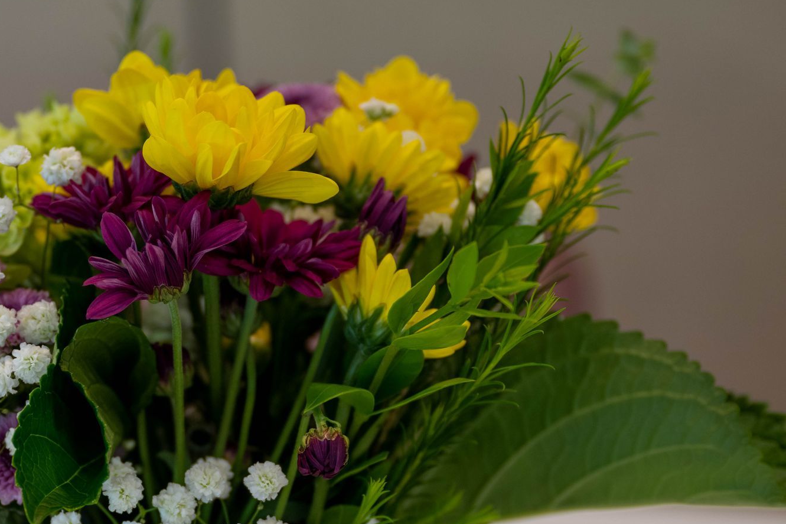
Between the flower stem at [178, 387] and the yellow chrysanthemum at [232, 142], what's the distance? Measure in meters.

0.067 meters

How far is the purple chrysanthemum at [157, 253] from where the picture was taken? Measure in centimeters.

54.2 centimeters

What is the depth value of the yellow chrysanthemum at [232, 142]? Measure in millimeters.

547 millimeters

